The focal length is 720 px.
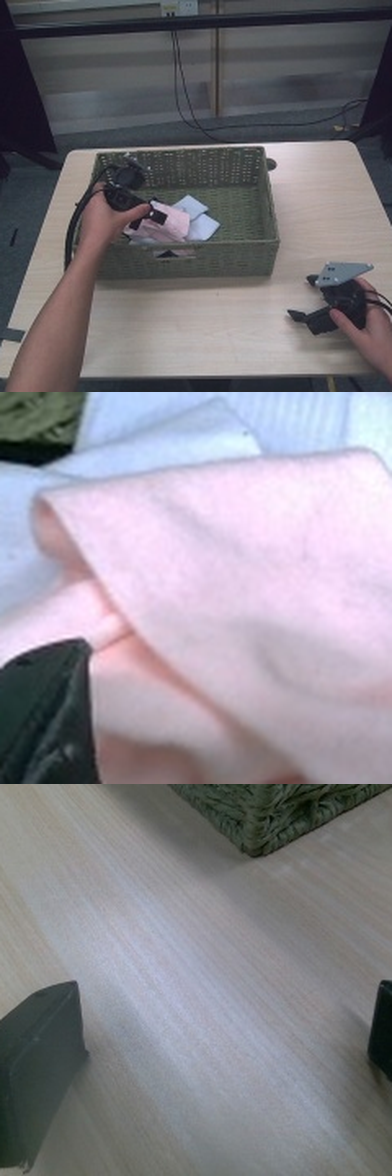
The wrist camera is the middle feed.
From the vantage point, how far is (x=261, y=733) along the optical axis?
4.77 inches

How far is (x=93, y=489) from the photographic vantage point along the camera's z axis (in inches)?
5.34

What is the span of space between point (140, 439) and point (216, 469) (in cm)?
3.3

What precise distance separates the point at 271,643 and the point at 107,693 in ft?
0.095

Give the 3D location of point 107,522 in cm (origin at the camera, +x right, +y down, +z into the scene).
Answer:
(-1.6, -1.2, 13.2)

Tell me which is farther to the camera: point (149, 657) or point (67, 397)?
point (67, 397)

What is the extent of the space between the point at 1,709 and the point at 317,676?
0.180ft

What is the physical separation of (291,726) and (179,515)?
0.151 ft

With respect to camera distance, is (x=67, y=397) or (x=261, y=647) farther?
(x=67, y=397)

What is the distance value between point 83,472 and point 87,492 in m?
0.034

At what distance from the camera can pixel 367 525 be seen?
0.149 meters

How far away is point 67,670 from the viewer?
9.0 cm

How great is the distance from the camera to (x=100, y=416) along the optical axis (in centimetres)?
19.4

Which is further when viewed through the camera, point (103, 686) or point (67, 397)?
point (67, 397)

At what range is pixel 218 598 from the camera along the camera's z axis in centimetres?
12.2

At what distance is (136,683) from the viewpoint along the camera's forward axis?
10.4 cm

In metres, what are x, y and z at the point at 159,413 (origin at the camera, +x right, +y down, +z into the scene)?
(-0.009, -0.046, 0.194)

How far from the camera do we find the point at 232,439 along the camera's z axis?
0.565 feet

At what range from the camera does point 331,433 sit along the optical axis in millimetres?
193

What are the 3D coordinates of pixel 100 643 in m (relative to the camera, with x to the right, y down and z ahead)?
(-0.014, 0.009, 0.110)
